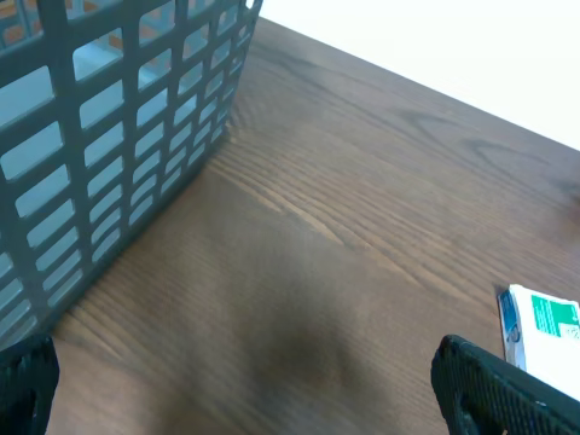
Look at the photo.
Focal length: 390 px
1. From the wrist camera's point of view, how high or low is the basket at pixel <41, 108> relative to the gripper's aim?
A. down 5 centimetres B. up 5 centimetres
B.
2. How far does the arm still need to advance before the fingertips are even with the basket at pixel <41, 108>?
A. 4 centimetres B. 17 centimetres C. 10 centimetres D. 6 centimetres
D.
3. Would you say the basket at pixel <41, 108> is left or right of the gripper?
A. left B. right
A.
